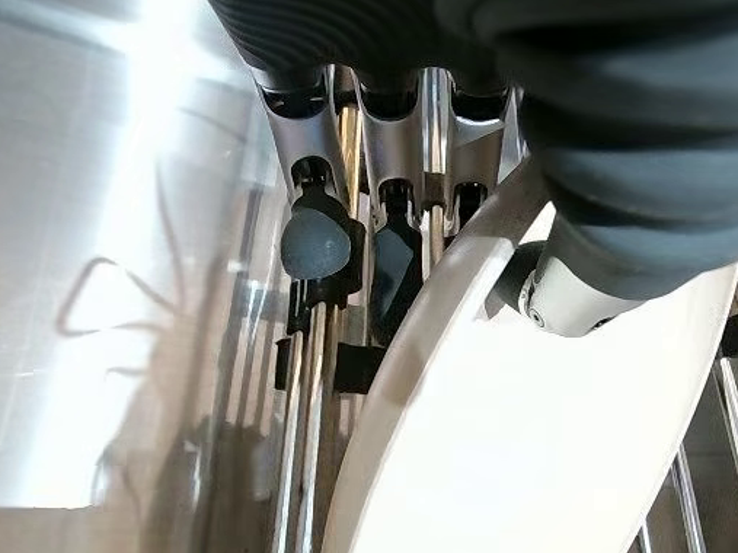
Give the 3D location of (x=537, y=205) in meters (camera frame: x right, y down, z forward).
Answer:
(0.034, -0.014, 0.090)

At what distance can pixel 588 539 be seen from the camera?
212 millimetres

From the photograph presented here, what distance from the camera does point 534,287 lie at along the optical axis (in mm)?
102

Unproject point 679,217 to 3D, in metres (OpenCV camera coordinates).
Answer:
(0.042, -0.008, 0.059)

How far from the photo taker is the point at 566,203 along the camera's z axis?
0.069 meters

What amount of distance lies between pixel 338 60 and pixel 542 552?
0.228m

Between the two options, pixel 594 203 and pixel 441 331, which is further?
pixel 441 331

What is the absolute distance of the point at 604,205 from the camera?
63 mm

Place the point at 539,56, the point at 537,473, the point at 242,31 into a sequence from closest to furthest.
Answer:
the point at 539,56 < the point at 242,31 < the point at 537,473

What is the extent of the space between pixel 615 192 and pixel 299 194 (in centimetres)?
9.6

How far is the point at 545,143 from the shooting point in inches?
2.45

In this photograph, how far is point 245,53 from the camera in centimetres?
9.5

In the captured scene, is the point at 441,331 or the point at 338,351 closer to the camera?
the point at 441,331

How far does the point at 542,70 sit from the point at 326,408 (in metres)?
0.115

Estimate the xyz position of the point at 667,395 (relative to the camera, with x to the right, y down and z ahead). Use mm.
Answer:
(152, 61, 216)

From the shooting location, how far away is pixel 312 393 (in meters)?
0.137

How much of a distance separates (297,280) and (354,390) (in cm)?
3.7

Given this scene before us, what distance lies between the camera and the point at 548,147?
6.2cm

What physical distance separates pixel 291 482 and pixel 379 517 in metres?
0.057

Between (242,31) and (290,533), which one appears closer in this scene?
(242,31)

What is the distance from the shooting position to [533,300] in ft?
0.345

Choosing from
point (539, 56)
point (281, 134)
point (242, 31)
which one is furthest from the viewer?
point (281, 134)
